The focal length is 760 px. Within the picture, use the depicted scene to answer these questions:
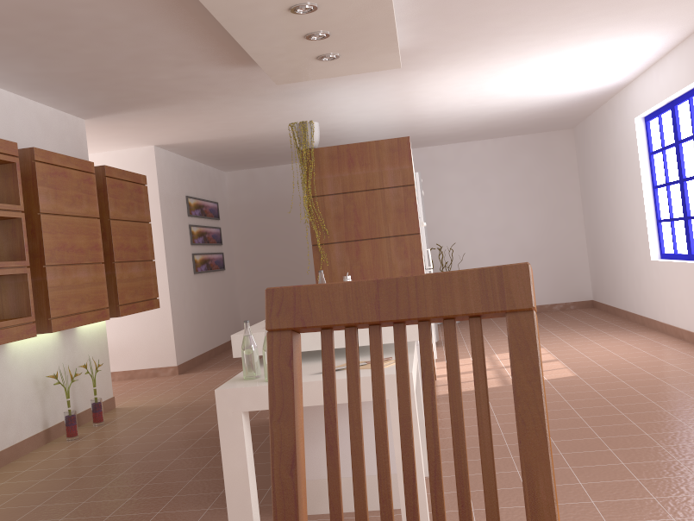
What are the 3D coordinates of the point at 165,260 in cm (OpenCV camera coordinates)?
(-197, -1, 824)

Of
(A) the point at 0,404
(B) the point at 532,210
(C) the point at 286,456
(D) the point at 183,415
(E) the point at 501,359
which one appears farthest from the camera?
(B) the point at 532,210

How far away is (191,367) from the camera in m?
8.70

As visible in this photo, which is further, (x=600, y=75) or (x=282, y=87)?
(x=600, y=75)

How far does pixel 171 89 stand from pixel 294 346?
17.0 feet

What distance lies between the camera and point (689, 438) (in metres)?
3.86

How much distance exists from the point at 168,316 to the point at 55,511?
458cm

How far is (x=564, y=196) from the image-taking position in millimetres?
10724

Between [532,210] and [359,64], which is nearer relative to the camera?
[359,64]

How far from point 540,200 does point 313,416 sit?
26.7ft

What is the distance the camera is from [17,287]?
4.64 m

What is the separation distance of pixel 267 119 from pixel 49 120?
2223 mm

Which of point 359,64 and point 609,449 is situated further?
point 359,64

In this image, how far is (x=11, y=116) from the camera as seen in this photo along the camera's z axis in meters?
5.33

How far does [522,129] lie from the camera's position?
1023cm

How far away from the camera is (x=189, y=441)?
4973 millimetres

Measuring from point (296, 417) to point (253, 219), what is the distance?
407 inches

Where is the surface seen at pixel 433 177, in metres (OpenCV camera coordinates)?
(1.23, -1.19, 10.91)

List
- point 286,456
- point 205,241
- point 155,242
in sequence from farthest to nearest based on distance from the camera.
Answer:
point 205,241
point 155,242
point 286,456

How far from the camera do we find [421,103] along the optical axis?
7514 mm

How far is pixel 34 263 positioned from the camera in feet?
16.0

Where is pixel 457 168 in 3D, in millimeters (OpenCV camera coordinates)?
(1565, -1305, 10866)

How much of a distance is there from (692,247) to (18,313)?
18.1 feet
